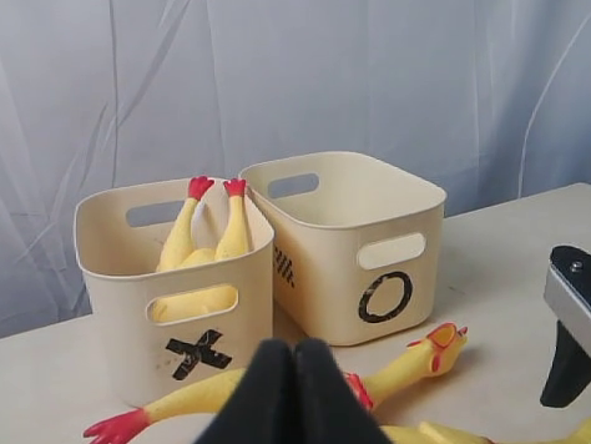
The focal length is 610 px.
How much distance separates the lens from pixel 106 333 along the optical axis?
54.0 cm

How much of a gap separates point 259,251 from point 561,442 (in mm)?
278

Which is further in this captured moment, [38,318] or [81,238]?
[38,318]

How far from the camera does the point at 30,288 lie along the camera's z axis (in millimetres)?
856

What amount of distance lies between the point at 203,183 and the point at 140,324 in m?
0.214

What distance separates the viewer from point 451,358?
584mm

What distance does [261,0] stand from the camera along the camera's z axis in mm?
836

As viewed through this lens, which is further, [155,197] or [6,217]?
[6,217]

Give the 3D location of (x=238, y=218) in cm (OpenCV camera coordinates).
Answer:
(-6.1, -0.3, 65.5)

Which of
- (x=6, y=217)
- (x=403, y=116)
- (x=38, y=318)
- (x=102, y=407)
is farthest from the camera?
(x=403, y=116)

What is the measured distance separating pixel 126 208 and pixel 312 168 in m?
0.253

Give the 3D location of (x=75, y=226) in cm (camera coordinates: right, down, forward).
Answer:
(-21.7, 0.4, 60.5)

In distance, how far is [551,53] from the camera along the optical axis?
108.2 centimetres

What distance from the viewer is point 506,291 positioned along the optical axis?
749mm

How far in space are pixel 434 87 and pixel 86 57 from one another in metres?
0.557

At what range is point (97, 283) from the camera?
0.511 m

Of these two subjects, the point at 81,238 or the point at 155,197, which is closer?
the point at 81,238

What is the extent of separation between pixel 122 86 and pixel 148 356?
40.3 cm

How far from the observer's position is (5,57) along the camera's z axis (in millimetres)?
731

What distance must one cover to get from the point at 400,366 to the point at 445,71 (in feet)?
2.032

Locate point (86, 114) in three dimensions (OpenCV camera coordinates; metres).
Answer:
(-0.269, -0.139, 0.791)

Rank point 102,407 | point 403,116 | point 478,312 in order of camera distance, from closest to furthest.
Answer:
point 102,407 < point 478,312 < point 403,116

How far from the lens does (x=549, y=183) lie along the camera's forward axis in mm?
1207
